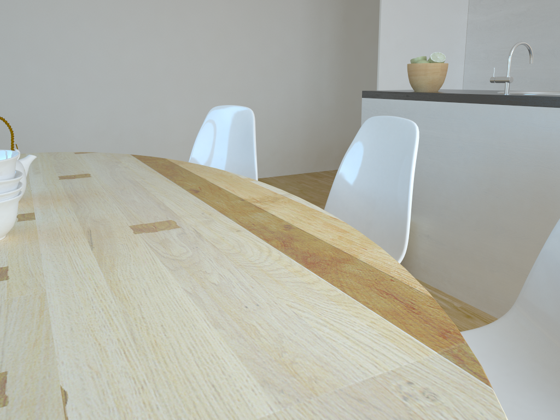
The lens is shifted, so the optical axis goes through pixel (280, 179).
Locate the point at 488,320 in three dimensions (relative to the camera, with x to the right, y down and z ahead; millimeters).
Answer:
(895, 604, 2076)

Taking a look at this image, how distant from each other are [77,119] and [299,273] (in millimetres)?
3874

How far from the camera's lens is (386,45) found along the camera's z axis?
3.86m

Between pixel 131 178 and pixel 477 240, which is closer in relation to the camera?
pixel 131 178

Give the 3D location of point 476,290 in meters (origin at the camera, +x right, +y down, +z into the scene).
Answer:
(0.88, 0.50, 2.17)

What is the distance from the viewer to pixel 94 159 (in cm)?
182

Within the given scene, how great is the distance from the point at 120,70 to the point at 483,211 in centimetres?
330

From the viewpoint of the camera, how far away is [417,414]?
43 centimetres

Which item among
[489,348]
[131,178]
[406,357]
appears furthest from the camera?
[131,178]

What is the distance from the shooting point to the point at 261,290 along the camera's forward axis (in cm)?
68

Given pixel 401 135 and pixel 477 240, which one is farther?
pixel 477 240

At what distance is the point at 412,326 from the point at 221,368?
0.24 meters

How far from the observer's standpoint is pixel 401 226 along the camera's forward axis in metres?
1.41

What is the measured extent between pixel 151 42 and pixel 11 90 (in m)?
1.20

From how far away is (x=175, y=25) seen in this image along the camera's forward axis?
14.4ft

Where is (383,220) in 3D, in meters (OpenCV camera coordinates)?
(0.32, 0.13, 1.51)

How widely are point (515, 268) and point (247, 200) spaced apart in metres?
1.35

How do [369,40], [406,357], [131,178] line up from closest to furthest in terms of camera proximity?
[406,357] → [131,178] → [369,40]

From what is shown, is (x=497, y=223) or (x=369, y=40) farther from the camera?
(x=369, y=40)

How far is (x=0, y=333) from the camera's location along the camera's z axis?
0.57 m

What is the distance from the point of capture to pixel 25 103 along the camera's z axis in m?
3.93

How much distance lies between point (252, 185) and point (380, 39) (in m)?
2.84

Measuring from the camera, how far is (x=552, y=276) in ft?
3.29
